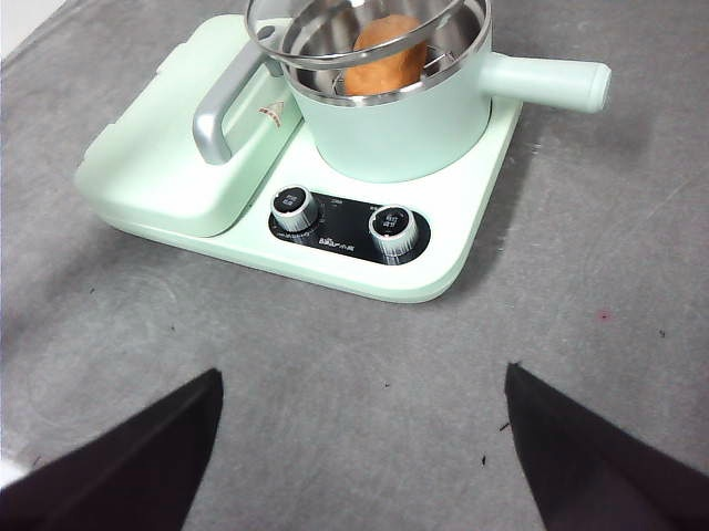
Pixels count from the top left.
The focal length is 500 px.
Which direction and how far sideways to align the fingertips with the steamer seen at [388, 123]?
1.7 cm right
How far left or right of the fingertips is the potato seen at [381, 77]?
1.2 cm right
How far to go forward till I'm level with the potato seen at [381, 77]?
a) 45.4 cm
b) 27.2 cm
b
